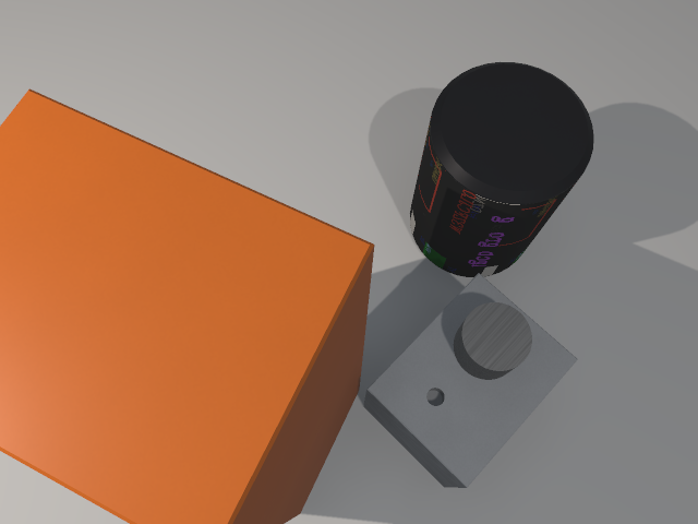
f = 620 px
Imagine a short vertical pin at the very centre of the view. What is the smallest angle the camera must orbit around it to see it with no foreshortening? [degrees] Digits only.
70
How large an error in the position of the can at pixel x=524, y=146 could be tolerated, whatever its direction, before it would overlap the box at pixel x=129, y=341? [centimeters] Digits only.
8.6
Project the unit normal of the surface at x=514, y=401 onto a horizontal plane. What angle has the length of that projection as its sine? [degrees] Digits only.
0
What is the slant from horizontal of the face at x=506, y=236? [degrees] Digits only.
90
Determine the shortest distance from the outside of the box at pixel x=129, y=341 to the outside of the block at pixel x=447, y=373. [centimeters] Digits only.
0.6
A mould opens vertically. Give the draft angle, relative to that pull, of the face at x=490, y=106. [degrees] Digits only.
90
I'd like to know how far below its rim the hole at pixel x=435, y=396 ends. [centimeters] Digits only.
0.7
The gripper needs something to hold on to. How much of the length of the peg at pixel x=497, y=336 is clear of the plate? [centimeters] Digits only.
2.3
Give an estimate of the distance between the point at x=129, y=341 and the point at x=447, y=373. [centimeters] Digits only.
18.0
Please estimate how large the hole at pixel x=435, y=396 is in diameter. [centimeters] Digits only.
0.8
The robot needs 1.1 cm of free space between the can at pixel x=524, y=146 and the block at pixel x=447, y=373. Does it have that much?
yes
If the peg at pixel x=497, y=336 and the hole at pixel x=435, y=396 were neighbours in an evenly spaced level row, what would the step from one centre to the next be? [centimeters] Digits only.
3.3
